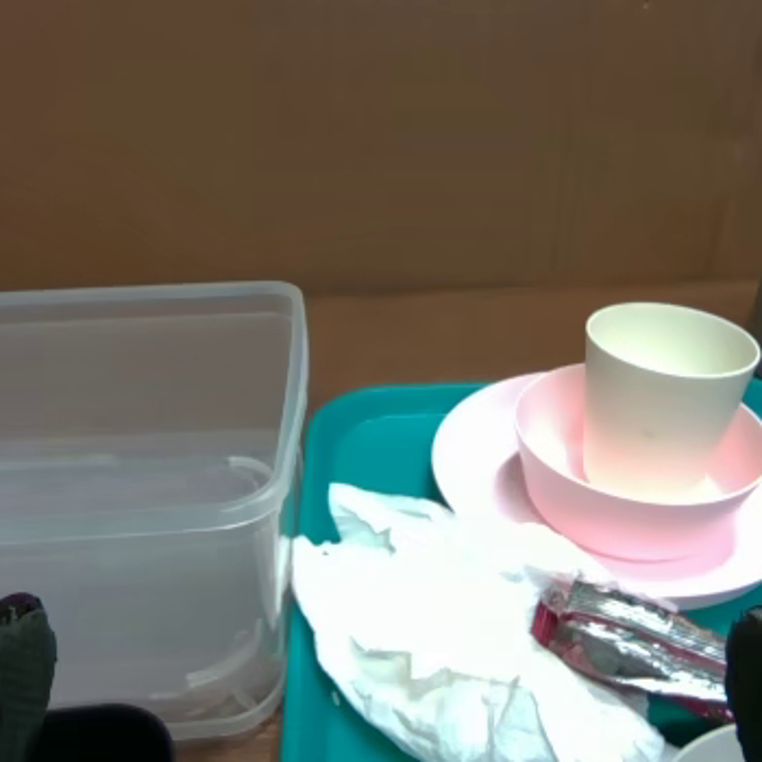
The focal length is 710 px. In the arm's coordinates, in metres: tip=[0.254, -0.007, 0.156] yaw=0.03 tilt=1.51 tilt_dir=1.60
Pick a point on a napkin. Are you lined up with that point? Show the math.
Napkin: at (419, 593)
Spot straight below the gripper: below the picture
Offset right in the picture ~ 0.010 m
Offset up in the picture ~ 0.144 m
Picture right, in the arm's axes = (cos(yaw), sin(yaw)) = (cos(0.03), sin(0.03)) = (1.000, 0.030)
Picture up, in the arm's axes = (-sin(yaw), cos(yaw)) = (-0.030, 1.000)
Move = offset right * picture right + offset up * picture up = 0.010 * (1.000, 0.030) + 0.144 * (-0.030, 1.000) = (0.006, 0.144) m
Goal = tip + move = (0.254, -0.007) + (0.006, 0.144) = (0.260, 0.137) m
Distance to move = sqrt(0.006**2 + 0.144**2) = 0.144 m
Lined up (within 0.02 m)? 0.144 >= 0.02, so no
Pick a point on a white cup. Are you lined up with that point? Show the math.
White cup: at (669, 353)
Spot straight below the gripper: below the picture
Offset right in the picture ~ 0.134 m
Offset up in the picture ~ 0.239 m
Picture right, in the arm's axes = (cos(yaw), sin(yaw)) = (cos(0.03), sin(0.03)) = (1.000, 0.030)
Picture up, in the arm's axes = (-sin(yaw), cos(yaw)) = (-0.030, 1.000)
Move = offset right * picture right + offset up * picture up = 0.134 * (1.000, 0.030) + 0.239 * (-0.030, 1.000) = (0.127, 0.243) m
Goal = tip + move = (0.254, -0.007) + (0.127, 0.243) = (0.381, 0.236) m
Distance to move = sqrt(0.127**2 + 0.243**2) = 0.274 m
Lined up (within 0.02 m)? 0.274 >= 0.02, so no
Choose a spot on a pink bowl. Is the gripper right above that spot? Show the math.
Pink bowl: at (625, 527)
Spot straight below the gripper: below the picture
Offset right in the picture ~ 0.100 m
Offset up in the picture ~ 0.167 m
Picture right, in the arm's axes = (cos(yaw), sin(yaw)) = (cos(0.03), sin(0.03)) = (1.000, 0.030)
Picture up, in the arm's axes = (-sin(yaw), cos(yaw)) = (-0.030, 1.000)
Move = offset right * picture right + offset up * picture up = 0.100 * (1.000, 0.030) + 0.167 * (-0.030, 1.000) = (0.095, 0.170) m
Goal = tip + move = (0.254, -0.007) + (0.095, 0.170) = (0.349, 0.163) m
Distance to move = sqrt(0.095**2 + 0.170**2) = 0.195 m
Lined up (within 0.02 m)? 0.195 >= 0.02, so no
